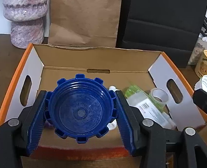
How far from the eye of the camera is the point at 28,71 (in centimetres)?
25.6

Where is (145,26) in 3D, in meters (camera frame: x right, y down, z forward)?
(0.116, -0.146, 0.369)

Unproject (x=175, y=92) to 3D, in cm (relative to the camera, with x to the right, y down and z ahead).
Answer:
(16.0, 2.4, 31.0)

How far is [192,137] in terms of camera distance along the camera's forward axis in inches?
2.77

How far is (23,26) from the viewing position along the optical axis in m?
0.341

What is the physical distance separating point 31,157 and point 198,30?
0.517 metres

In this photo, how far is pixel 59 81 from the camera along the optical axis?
0.384 ft

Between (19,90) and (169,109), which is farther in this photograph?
(169,109)

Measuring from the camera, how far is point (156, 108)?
0.229 metres

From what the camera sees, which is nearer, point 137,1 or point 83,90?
point 83,90

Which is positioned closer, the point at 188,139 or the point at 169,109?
the point at 188,139

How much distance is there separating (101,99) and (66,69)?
254 millimetres

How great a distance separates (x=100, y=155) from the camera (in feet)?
0.629

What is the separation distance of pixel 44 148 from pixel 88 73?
236 millimetres

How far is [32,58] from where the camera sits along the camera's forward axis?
283 millimetres

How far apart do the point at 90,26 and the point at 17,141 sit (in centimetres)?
37.8

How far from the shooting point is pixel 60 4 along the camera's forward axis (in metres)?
0.363
